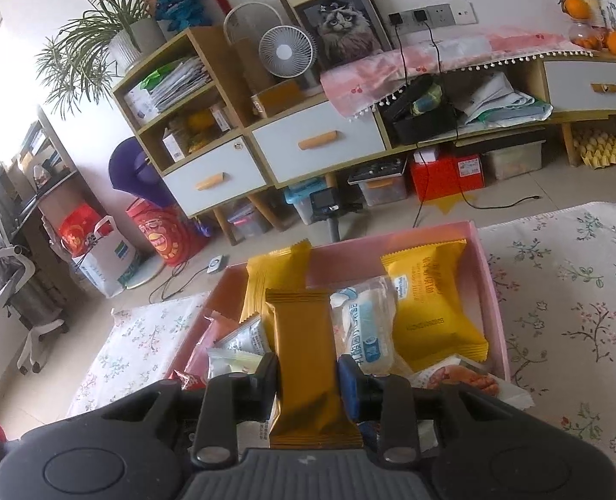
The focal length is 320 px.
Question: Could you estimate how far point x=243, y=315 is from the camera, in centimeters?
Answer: Approx. 26cm.

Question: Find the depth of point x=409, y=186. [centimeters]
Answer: Approx. 105cm.

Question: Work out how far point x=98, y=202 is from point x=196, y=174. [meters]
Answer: Approx. 0.98m.

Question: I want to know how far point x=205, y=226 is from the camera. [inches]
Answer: Approx. 49in.

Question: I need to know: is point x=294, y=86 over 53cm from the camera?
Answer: Yes.

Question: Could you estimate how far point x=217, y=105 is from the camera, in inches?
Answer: Approx. 41in.

